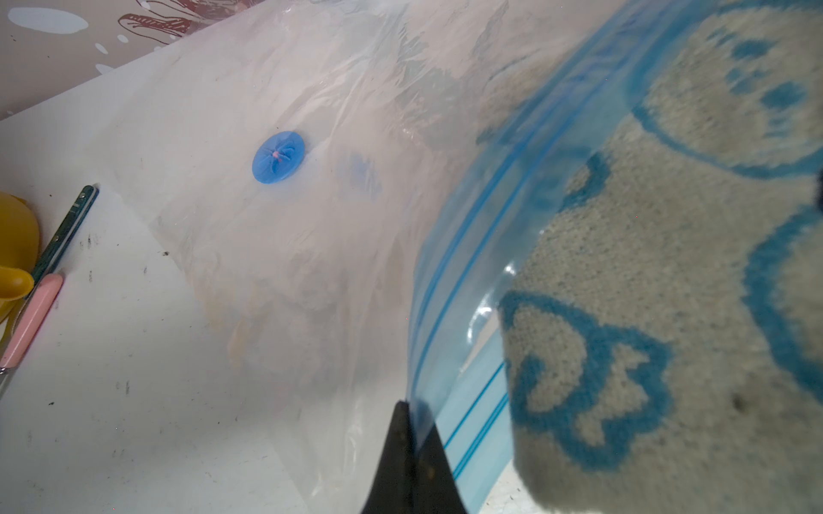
(1) To grasp the round blue valve, what opening width is needed? Tell me briefly.
Solution: Maybe 2.2 inches.
(2) please estimate depth for the round blue valve
Tell me briefly.
Solution: 10.9 inches, roughly.
